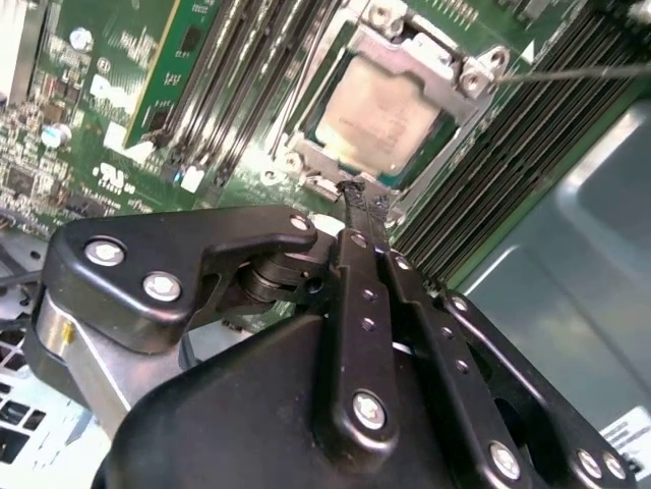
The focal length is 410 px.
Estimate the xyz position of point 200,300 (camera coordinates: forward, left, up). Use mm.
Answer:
(95, 29, -13)

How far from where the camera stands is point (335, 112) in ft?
0.553

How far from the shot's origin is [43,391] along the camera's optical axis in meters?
0.215

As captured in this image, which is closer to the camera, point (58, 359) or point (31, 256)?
point (58, 359)

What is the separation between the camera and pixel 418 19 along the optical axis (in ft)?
0.510

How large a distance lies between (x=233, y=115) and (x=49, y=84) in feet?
0.260

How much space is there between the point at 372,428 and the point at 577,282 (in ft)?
0.452

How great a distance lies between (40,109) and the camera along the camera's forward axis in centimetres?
17.7

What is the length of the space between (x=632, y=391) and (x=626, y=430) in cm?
1.2

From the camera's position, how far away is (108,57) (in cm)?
16.6

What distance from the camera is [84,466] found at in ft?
0.568

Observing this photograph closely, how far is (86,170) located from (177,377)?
0.167m

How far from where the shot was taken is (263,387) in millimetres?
65

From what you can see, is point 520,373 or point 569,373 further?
point 569,373

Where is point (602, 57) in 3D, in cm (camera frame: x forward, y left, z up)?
(16.2, -11.3, 7.5)

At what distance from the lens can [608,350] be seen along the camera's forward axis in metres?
0.137

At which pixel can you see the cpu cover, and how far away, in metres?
(437,56), 0.155 metres

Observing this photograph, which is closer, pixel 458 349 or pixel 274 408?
pixel 274 408
